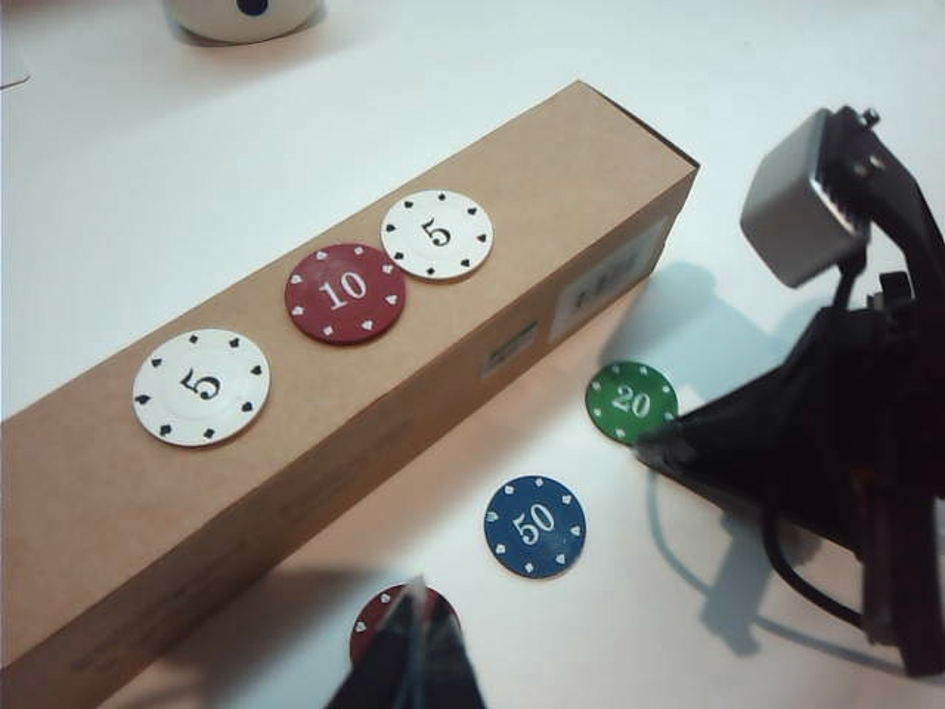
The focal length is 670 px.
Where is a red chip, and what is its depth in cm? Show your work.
Pixel: (346, 291)
Edges: (285, 293), (405, 293)
Size in the image = 405 - 285 = 120 px
Actual size ≈ 3.8 cm
Distance = focal length * actual size / size in the image = 670 * 3.8 / 120 = 21.2 cm
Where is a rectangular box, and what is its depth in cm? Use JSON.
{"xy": [133, 532], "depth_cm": 17.9}
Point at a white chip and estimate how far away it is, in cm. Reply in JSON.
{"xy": [201, 384], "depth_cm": 19.8}
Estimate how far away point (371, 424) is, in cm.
21.0
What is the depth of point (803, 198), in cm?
16.3
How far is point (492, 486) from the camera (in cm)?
26.0
